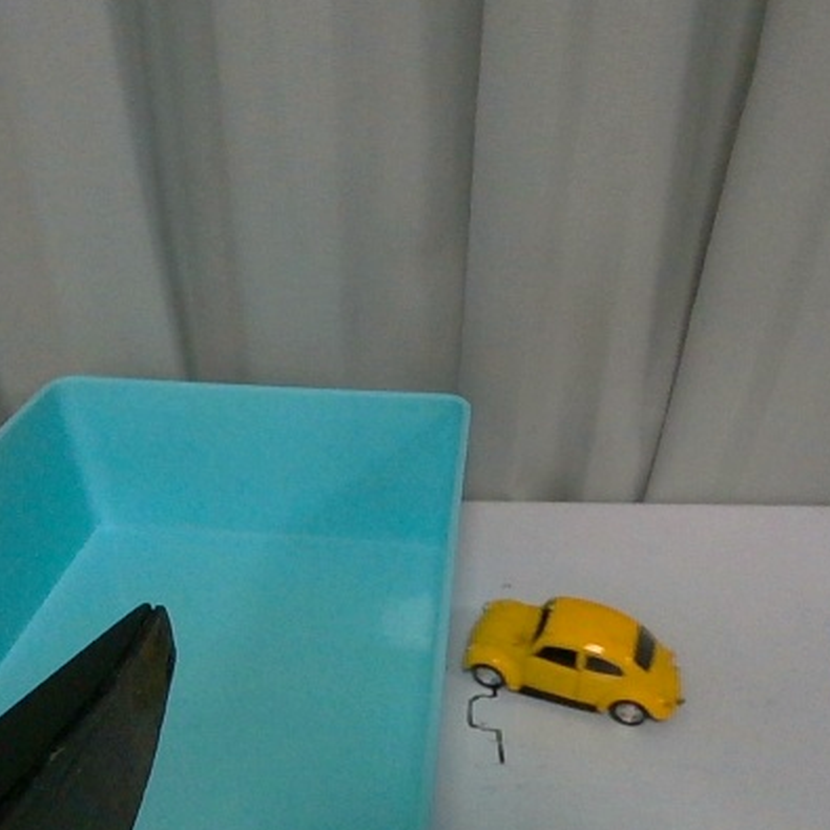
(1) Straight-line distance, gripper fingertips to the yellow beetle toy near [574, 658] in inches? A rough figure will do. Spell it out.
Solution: twelve inches
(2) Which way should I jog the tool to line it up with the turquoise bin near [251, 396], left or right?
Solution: left
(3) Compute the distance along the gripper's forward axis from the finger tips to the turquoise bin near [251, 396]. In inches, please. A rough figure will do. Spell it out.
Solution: thirteen inches
